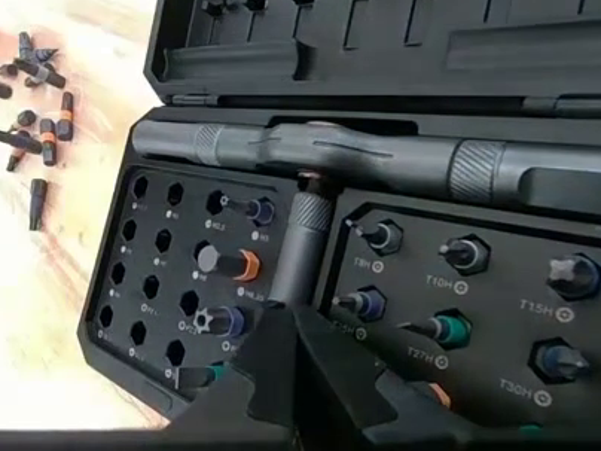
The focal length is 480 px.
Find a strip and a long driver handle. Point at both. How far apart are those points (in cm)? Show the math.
Strip: pixel (304, 280), depth ≈ 11.7 cm
Long driver handle: pixel (451, 164), depth ≈ 10.0 cm
Offset across the image ≈ 3.9 cm
Depth offset = 11.7 - 10.0 = 1.7 cm
Total distance = sqrt(offset across the image^2 + depth offset^2) = sqrt(3.9^2 + 1.7^2) = 4.3 cm
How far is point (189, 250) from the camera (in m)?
0.146
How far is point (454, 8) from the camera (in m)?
0.112
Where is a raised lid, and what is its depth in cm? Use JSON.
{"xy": [405, 20], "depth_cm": 12.0}
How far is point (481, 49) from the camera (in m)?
0.106
